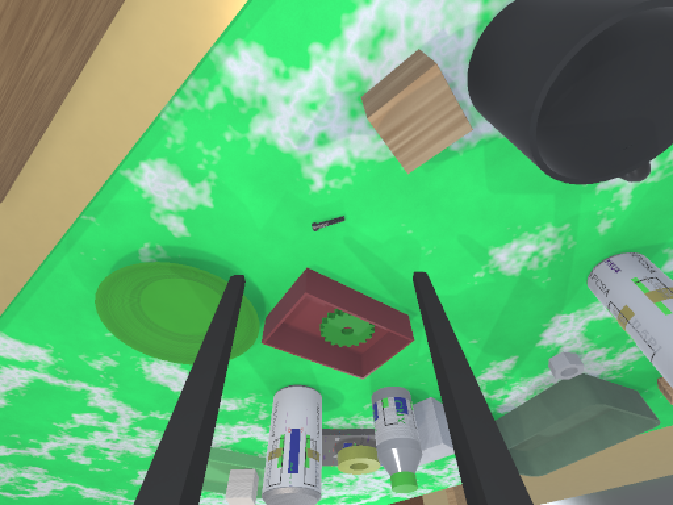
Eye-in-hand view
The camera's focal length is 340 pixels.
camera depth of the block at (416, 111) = 7.5 inches
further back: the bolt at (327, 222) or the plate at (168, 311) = The plate
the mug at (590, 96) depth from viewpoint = 8.2 inches
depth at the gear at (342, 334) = 14.6 inches
